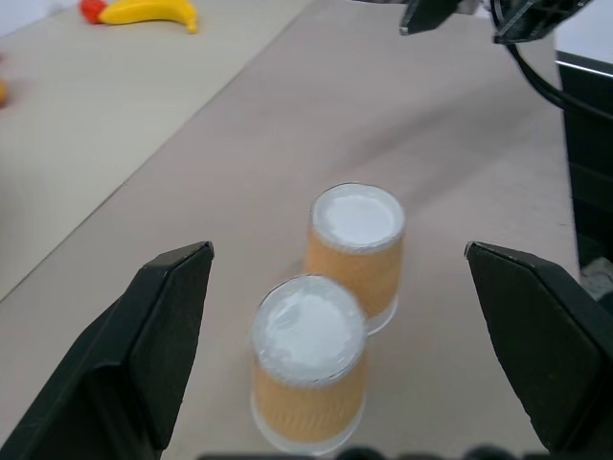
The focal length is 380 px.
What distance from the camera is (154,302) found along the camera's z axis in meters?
0.068

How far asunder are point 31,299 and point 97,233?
0.224 feet

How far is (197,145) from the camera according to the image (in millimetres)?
390

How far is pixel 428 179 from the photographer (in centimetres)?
34.9

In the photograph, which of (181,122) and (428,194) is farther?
(181,122)

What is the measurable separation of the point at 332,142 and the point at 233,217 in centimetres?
13.9

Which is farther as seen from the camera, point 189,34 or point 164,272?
point 189,34

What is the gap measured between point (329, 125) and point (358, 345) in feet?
0.978

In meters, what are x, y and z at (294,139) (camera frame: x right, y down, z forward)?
(-0.012, -0.098, 0.393)

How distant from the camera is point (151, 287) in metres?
0.072

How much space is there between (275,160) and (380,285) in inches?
7.51

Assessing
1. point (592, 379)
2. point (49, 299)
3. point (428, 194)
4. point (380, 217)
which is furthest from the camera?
point (428, 194)

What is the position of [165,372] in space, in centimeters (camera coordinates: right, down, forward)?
(-2.6, 2.6, 7.0)

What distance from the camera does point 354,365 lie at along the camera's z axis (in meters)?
0.162

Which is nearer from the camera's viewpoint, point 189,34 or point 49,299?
point 49,299

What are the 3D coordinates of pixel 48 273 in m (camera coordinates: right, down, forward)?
(-0.197, 0.031, 0.285)

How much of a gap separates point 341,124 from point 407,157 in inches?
3.36

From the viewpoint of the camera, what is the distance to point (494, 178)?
34.8cm

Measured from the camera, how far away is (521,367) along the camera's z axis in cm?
7.9

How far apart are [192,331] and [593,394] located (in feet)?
0.251

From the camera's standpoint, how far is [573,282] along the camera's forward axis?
2.87 inches

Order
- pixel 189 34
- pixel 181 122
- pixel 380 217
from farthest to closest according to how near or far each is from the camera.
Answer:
pixel 189 34, pixel 181 122, pixel 380 217

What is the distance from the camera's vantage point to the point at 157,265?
3.10 inches
